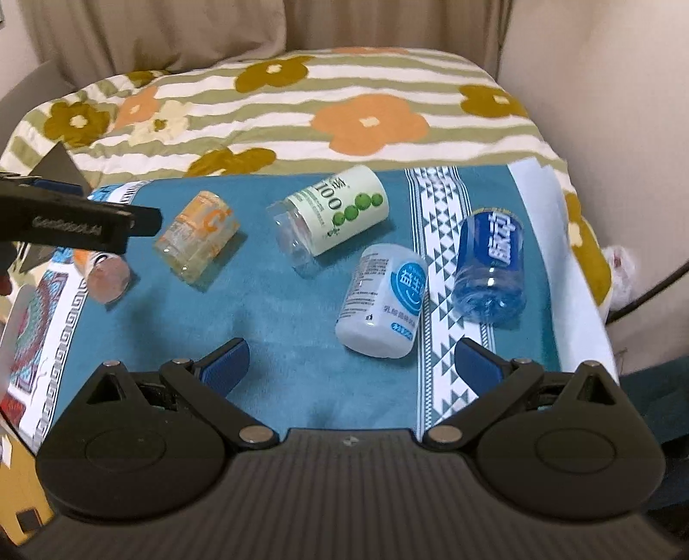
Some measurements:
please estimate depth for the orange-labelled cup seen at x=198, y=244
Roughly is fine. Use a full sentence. The orange-labelled cup seen at x=198, y=244 has a depth from the camera of 279 millimetres.
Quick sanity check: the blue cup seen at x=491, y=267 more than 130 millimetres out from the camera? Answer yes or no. Yes
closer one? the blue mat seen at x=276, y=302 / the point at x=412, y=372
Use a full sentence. Weighing the blue mat seen at x=276, y=302 against the point at x=412, y=372 for camera distance, the nearer is the point at x=412, y=372.
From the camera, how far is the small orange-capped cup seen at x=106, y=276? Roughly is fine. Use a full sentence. Looking through the camera, the small orange-capped cup seen at x=106, y=276 is about 273 millimetres away.
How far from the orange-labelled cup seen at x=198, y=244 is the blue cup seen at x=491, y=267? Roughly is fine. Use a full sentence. Going straight from the blue cup seen at x=491, y=267 to the orange-labelled cup seen at x=198, y=244 covers 258 millimetres.
